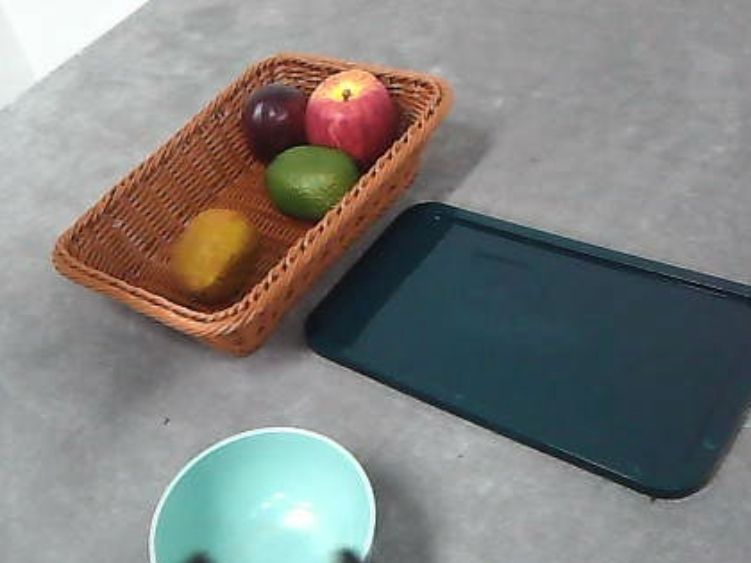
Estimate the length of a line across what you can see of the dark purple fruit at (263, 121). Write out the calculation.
Real size ≈ 5.2 cm
Edge pixels: (242, 120), (304, 124)
Apparent size = √((304 − 242)² + (124 − 120)²) = 62 px
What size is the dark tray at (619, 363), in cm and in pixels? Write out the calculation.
Real size ≈ 26.7 cm
Edge pixels: (367, 252), (746, 409)
Apparent size = √((746 − 367)² + (409 − 252)²) = 410 px
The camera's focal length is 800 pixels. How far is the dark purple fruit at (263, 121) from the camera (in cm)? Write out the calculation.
Distance from the camera = focal length × real size / apparent size = 800 × 5.2 / 62 = 67.1 cm
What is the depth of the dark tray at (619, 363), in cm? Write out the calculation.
Distance from the camera = focal length × real size / apparent size = 800 × 26.7 / 410 = 52.1 cm
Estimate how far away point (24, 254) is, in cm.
70.9
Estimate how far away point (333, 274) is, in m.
0.599
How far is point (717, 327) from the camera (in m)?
0.485
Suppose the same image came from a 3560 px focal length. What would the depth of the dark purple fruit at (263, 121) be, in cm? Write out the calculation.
Distance from the camera = focal length × real size / apparent size = 3560 × 5.2 / 62 = 298.6 cm
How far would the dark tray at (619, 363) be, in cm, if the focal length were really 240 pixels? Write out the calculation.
Distance from the camera = focal length × real size / apparent size = 240 × 26.7 / 410 = 15.6 cm
